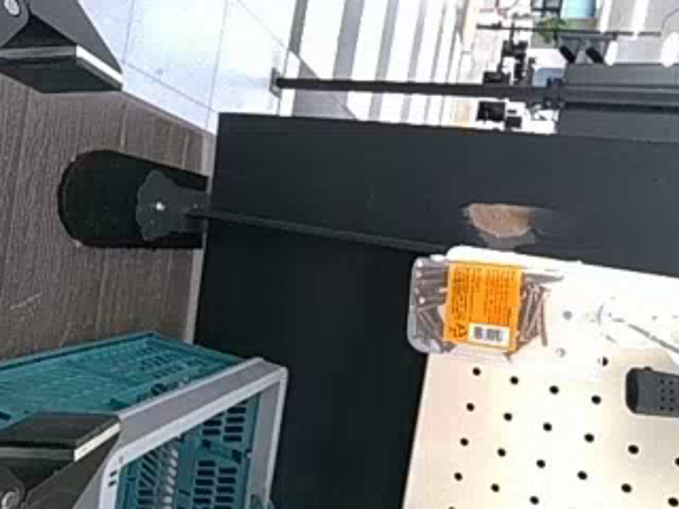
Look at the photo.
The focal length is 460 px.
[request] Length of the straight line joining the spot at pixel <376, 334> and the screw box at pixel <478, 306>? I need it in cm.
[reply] Measured in 3D, the distance from the spot at pixel <376, 334> to the screw box at pixel <478, 306> is 15.7 centimetres.
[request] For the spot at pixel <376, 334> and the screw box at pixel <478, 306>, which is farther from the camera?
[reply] Ranking the spot at pixel <376, 334> and the screw box at pixel <478, 306> by depth, the farther comes out as the spot at pixel <376, 334>.
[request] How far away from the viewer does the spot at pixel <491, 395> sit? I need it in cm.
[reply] The distance from the camera to the spot at pixel <491, 395> comes out to 36.7 centimetres.
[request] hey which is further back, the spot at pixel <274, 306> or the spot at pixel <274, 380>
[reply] Checking the spot at pixel <274, 306> against the spot at pixel <274, 380>, the farther from the camera turns out to be the spot at pixel <274, 306>.
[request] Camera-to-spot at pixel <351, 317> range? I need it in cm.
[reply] The image puts the spot at pixel <351, 317> at a depth of 43.6 centimetres.
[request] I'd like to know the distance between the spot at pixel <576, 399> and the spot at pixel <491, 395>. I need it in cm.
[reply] The distance of the spot at pixel <576, 399> from the spot at pixel <491, 395> is about 6.2 centimetres.
